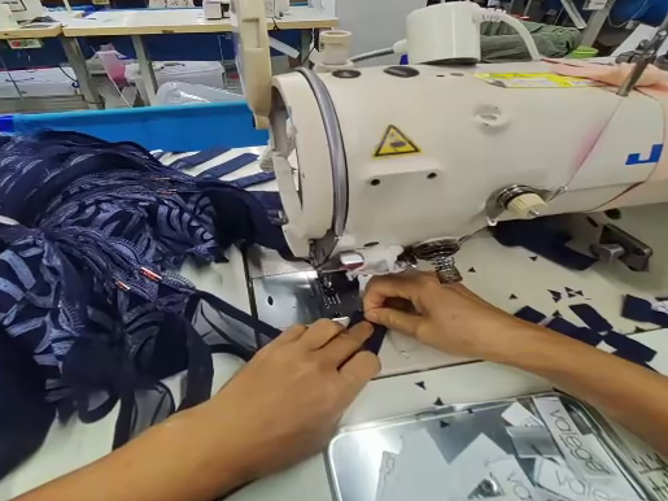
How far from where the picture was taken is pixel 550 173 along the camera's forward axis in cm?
19.8

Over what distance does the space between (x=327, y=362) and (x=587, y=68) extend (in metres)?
0.271

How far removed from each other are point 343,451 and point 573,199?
23.7 centimetres

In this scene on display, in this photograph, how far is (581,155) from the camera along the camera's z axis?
0.641 feet

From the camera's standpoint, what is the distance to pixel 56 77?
6.311 feet

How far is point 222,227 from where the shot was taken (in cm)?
41.2

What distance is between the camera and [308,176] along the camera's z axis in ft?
0.561

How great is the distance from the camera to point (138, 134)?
27.54 inches

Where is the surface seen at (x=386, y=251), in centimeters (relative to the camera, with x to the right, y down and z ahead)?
(2.9, 0.0, 24.5)

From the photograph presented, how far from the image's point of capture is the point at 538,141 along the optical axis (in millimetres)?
188

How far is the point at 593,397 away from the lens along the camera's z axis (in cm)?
27.9

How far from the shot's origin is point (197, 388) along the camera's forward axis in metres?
0.272

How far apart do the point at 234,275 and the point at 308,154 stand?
0.247 metres

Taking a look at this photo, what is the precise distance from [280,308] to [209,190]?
0.507 ft

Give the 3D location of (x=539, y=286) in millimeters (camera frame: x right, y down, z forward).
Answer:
(176, 38, 397)

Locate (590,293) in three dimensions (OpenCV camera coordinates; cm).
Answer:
(21.8, 4.4, 39.6)

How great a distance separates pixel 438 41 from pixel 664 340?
339 mm
